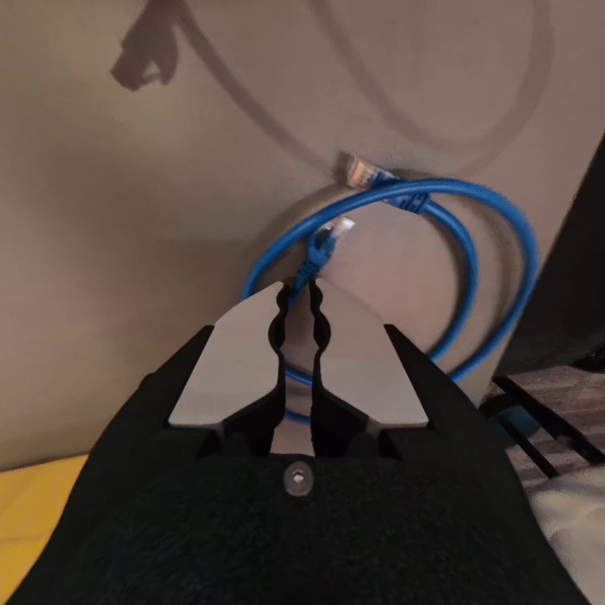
dist the surface at column 508, row 19 to the surface at column 120, row 424?
1: 0.501 m 2: 0.125 m 3: 0.316 m 4: 0.199 m
=> 4
dist the surface at column 581, row 183 to the surface at column 326, row 153?
1: 0.346 m 2: 0.160 m
=> 2
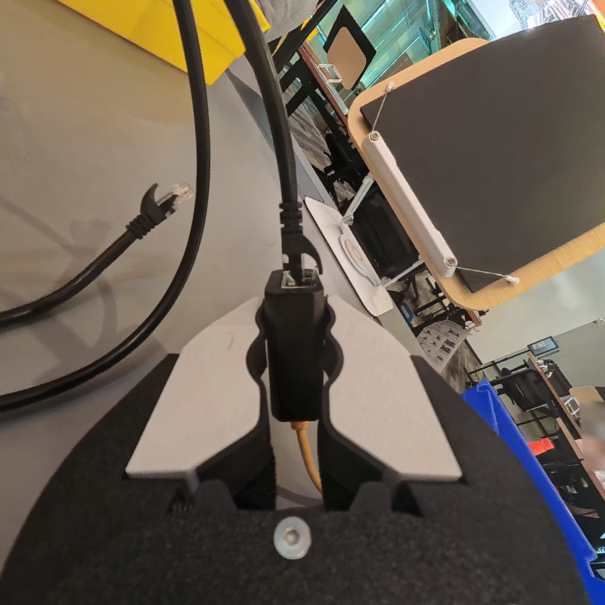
dist the surface at column 143, row 505 to the surface at column 355, row 453?
1: 0.030 m 2: 0.042 m
=> 2
dist the surface at column 282, row 447 to the surface at column 47, row 46?
1: 0.323 m 2: 0.702 m
=> 1
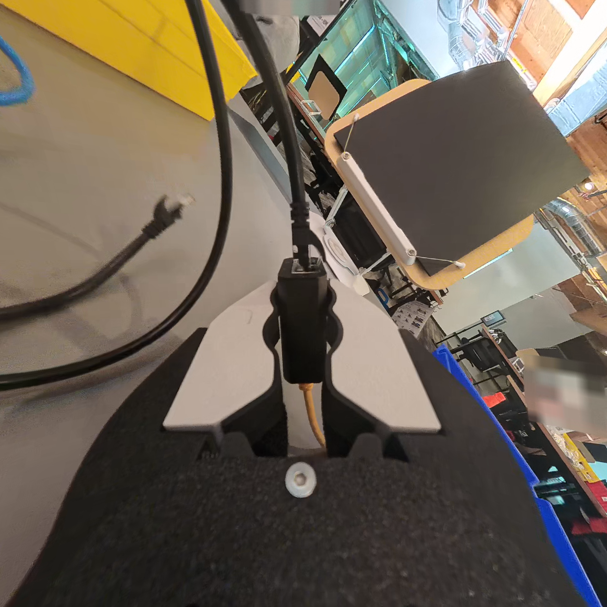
dist the surface at column 301, row 338 to the surface at column 320, row 318? (Unit: m)
=> 0.013 m
dist the surface at column 591, row 162 to the surface at column 23, row 96?
1: 1.918 m 2: 1.100 m 3: 5.827 m 4: 3.343 m
=> 3
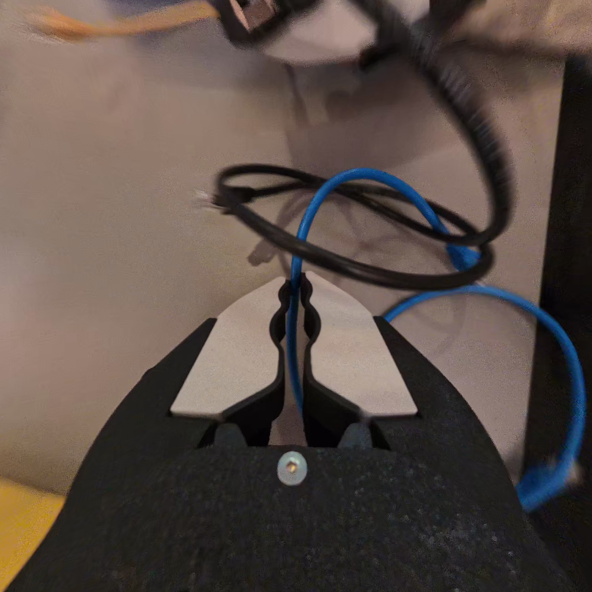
dist the surface at column 552, row 241 to the surface at column 561, row 291?
1: 0.054 m 2: 0.108 m 3: 0.027 m
=> 1
dist the surface at column 537, row 235 to the surface at column 409, row 117?
1: 0.140 m 2: 0.280 m
=> 1
